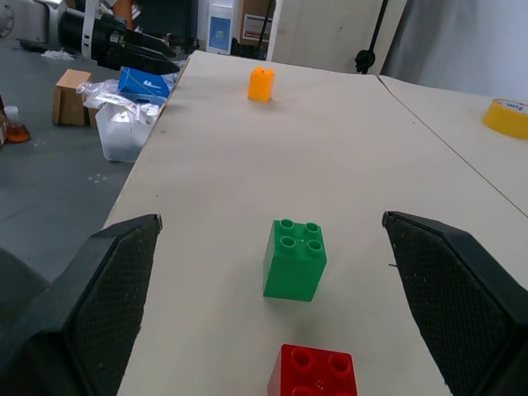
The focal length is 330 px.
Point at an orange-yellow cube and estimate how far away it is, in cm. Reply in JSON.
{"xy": [261, 80], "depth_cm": 46.2}
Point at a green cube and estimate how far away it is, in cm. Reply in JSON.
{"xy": [295, 255], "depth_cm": 18.3}
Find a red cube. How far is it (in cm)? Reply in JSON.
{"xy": [305, 371], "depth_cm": 12.6}
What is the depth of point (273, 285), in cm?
19.6
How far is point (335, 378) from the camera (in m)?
0.127
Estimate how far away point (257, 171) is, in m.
0.313
